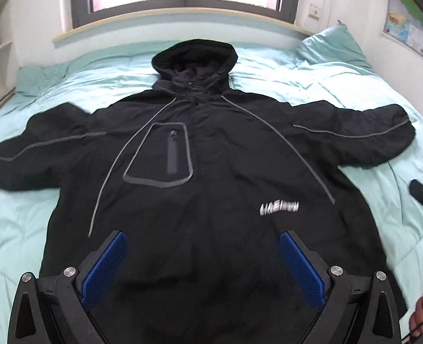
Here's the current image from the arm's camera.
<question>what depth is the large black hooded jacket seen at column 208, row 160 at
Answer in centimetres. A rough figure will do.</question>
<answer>29 centimeters.</answer>
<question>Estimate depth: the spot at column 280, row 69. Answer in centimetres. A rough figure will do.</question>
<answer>64 centimeters.</answer>
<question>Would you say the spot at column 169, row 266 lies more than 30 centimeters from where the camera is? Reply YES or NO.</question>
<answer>NO.</answer>
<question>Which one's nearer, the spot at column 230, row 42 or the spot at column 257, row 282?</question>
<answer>The spot at column 257, row 282.</answer>
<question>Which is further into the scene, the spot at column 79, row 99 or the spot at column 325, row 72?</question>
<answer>The spot at column 325, row 72.</answer>
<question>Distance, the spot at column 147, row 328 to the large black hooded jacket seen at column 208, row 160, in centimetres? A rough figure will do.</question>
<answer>25 centimeters.</answer>
